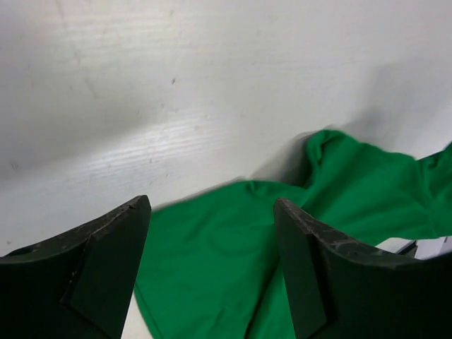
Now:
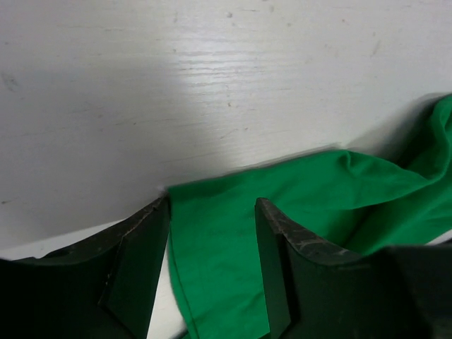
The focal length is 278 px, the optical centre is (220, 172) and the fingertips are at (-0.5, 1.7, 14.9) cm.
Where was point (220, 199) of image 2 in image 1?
[160, 228]
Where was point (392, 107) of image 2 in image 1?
[275, 146]
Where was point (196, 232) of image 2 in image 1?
[147, 255]
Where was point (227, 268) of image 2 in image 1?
[183, 288]
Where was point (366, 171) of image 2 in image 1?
[267, 192]
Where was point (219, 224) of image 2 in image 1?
[164, 248]
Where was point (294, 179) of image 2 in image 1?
[216, 206]
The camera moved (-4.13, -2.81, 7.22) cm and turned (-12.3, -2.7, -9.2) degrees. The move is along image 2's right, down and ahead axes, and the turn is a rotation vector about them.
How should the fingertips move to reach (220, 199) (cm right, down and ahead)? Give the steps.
Same point in image 1: (160, 228)
Lens distortion: small
Without the rotation = (160, 228) rotated by (12.3, 2.7, 9.2) degrees = (171, 159)
Disparity in x = 171 − 220 = -49 px
Pixels from centre = 171 − 220 = -49 px
Depth = (focal length × move right − pixels from centre × move ahead) ÷ disparity = (278 × (-4.13) − (-49) × 7.22) ÷ (-49) = (-1148.14 − (-353.78)) ÷ (-49) = -794.36 ÷ (-49) = 16.2 cm
Right of the camera = (x − centre x) × depth ÷ focal length = (220 − 220) × 16.2 ÷ 278 = 0.0 cm
Down from the camera = (y − centre y) × depth ÷ focal length = (199 − 172) × 16.2 ÷ 278 = 1.6 cm
Offset = (right, down, depth) − fingertips = (0.0, 1.6, 16.2) − (-0.5, 1.7, 14.9) = (0.5, -0.1, 1.3) cm
Would the fingertips close on that exact spot? maybe
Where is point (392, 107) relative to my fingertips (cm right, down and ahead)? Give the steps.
Same point in image 1: (275, 146)
Lens distortion: small
Without the rotation = (275, 146) rotated by (12.3, 2.7, 9.2) degrees = (300, 94)
Disparity in x = 300 − 392 = -92 px
Pixels from centre = 300 − 220 = 80 px
Depth = (focal length × move right − pixels from centre × move ahead) ÷ disparity = (278 × (-4.13) − 80 × 7.22) ÷ (-92) = (-1148.14 − 577.6) ÷ (-92) = -1725.74 ÷ (-92) = 18.8 cm
Right of the camera ≈ 11.8 cm
Down from the camera ≈ -4.4 cm
Offset = (right, down, depth) − fingertips = (11.8, -4.4, 18.8) − (-0.5, 1.7, 14.9) = (12.3, -6.1, 3.9) cm
Would the fingertips close on that exact spot? no
